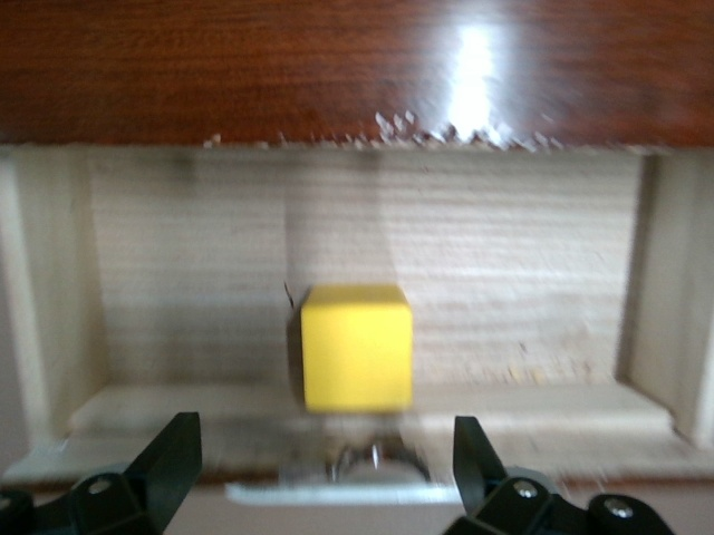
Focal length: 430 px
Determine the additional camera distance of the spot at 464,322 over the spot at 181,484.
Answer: 11.1 centimetres
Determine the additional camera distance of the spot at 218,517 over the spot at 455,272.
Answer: 4.5 centimetres
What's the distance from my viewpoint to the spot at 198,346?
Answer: 24.4 centimetres
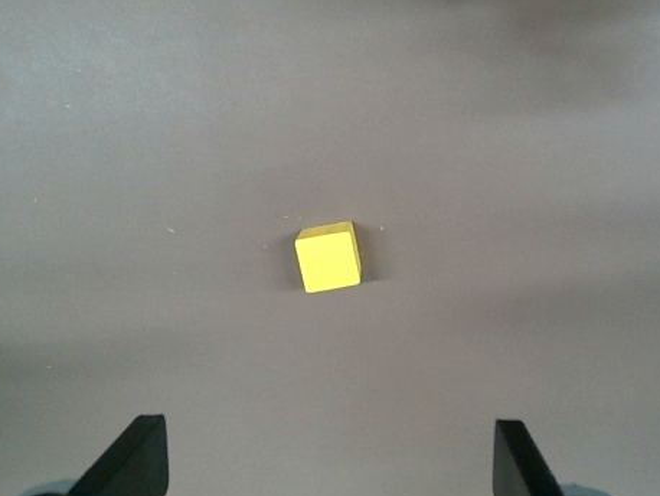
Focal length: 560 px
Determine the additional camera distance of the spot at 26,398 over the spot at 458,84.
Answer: 10.8 centimetres
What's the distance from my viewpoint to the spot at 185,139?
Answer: 52.2 centimetres
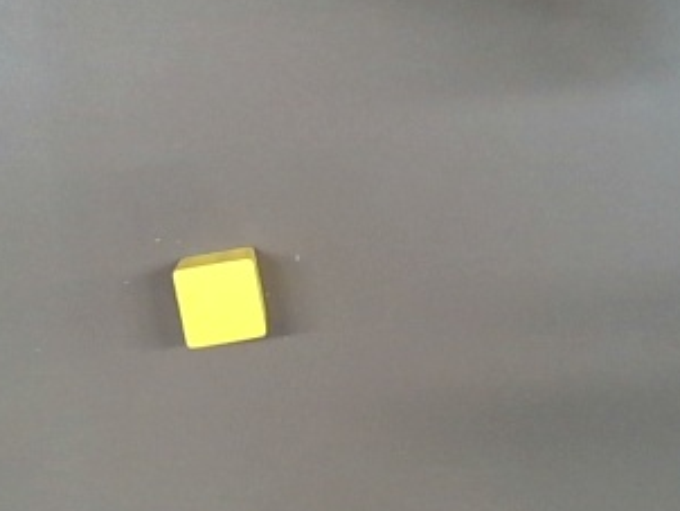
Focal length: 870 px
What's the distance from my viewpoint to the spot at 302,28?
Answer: 54.6 centimetres
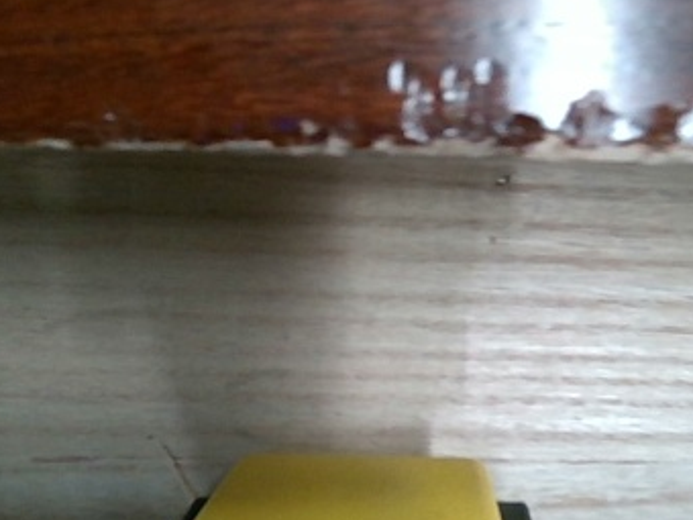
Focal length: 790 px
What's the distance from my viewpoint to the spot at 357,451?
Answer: 18.3 centimetres
